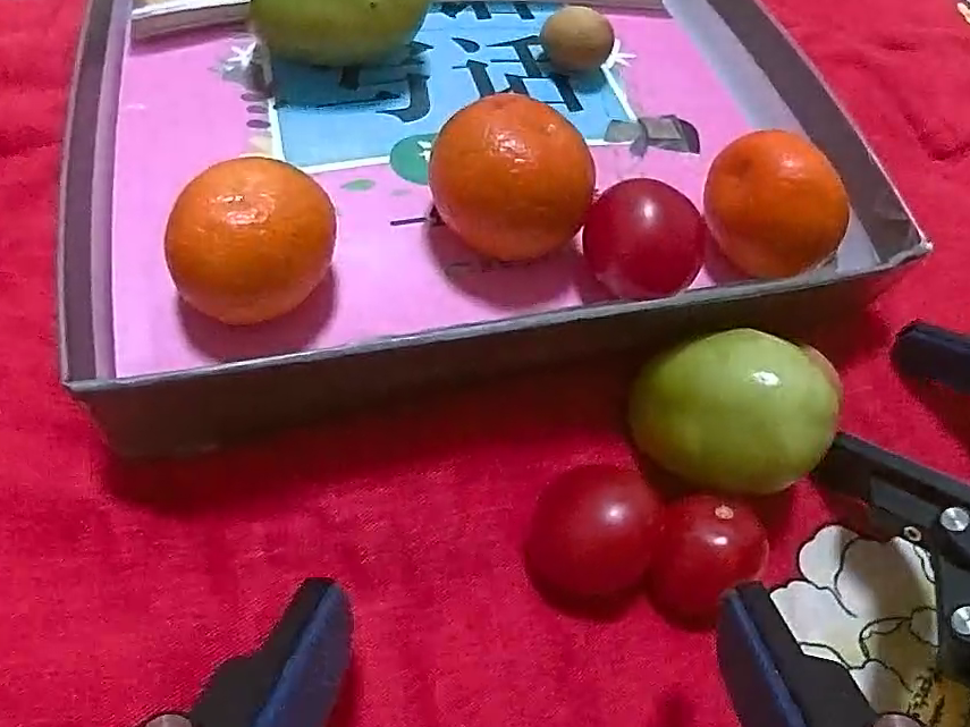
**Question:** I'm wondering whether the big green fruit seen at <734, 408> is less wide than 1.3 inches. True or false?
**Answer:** false

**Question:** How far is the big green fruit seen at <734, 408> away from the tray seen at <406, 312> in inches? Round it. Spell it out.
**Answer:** three inches

